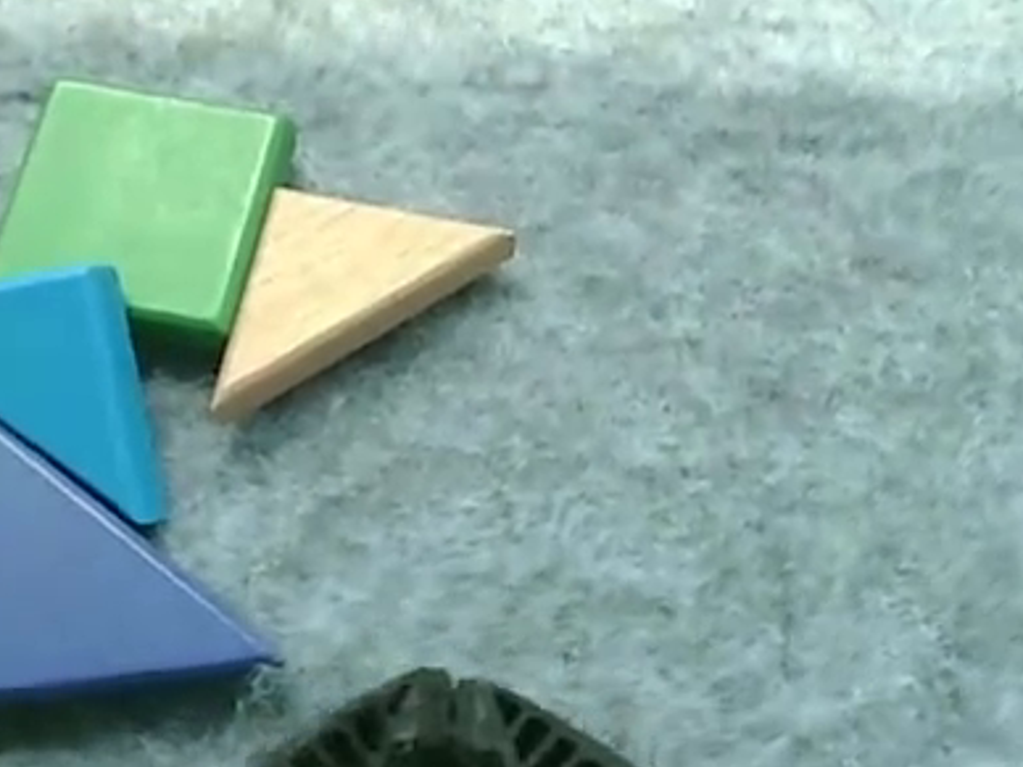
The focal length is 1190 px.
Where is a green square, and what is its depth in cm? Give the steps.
Location: (148, 188)
Endpoints: (27, 158), (257, 242)
Size in the image = sqrt((257 - 27)**2 + (242 - 158)**2) = 245 px
True size ~ 3.5 cm
Depth = focal length * true size / size in the image = 1190 * 3.5 / 245 = 17.0 cm
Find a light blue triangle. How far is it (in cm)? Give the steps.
Location: (32, 346)
Endpoints: (4, 425), (115, 274)
Size in the image = sqrt((115 - 4)**2 + (425 - 274)**2) = 187 px
True size ~ 2.4 cm
Depth = focal length * true size / size in the image = 1190 * 2.4 / 187 = 15.3 cm
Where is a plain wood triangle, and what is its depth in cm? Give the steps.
Location: (344, 267)
Endpoints: (283, 190), (373, 339)
Size in the image = sqrt((373 - 283)**2 + (339 - 190)**2) = 174 px
True size ~ 2.5 cm
Depth = focal length * true size / size in the image = 1190 * 2.5 / 174 = 17.1 cm
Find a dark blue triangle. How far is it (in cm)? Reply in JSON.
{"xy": [27, 594], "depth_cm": 14.7}
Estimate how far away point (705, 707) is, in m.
0.159
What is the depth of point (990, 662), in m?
0.163
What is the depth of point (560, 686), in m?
0.158
